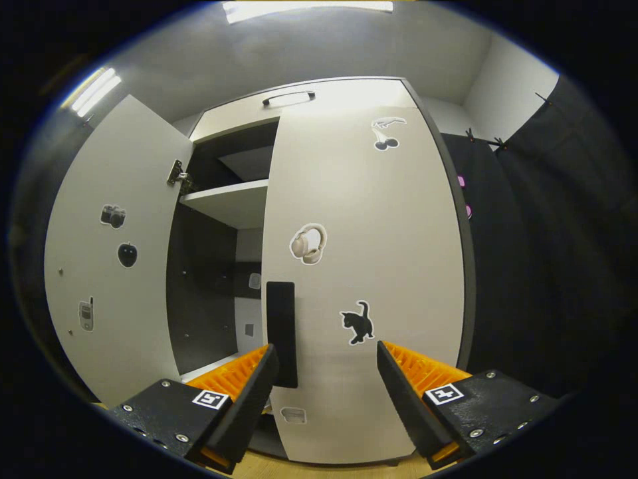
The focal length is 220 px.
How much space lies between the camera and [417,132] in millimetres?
269

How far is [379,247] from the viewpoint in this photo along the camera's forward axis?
9.28 inches

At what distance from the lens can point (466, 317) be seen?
19.3 centimetres

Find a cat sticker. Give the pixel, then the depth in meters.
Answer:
[359,322], 0.219 meters

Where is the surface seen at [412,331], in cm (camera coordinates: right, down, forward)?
(10.6, 11.9, 20.4)

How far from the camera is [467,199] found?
670 millimetres

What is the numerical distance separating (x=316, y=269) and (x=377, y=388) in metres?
0.190

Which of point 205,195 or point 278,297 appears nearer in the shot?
point 278,297

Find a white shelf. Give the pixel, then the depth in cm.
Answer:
(228, 200), 38.8 cm

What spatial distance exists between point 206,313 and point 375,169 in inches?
19.78

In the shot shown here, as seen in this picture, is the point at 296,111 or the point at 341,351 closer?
the point at 341,351

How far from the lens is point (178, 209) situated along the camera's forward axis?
371 mm

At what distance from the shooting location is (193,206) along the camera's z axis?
16.09 inches

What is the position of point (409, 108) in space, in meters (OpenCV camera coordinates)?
(0.161, -0.269, 0.288)

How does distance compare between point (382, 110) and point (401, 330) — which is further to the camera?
point (382, 110)

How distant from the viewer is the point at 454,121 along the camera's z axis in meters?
1.241

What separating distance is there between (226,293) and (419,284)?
1.656 ft

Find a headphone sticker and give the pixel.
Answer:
(308, 243)

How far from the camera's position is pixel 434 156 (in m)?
0.253

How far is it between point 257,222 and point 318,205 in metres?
0.334
